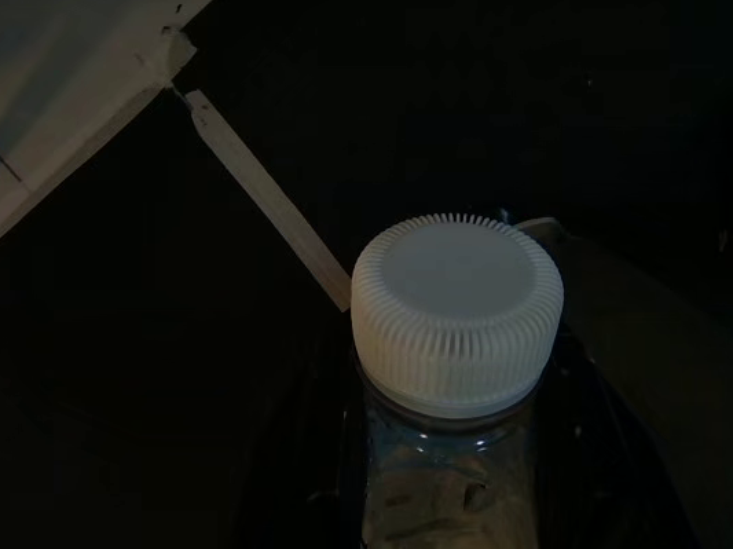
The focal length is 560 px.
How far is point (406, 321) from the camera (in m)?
0.071
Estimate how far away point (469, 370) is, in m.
0.068
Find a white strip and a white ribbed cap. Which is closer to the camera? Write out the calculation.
White strip: at (215, 130), depth ≈ 56.6 cm
White ribbed cap: at (458, 295), depth ≈ 7.2 cm
Compare the depths: 7.2 < 56.6
Closer to the camera: white ribbed cap
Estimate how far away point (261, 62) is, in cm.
55.7
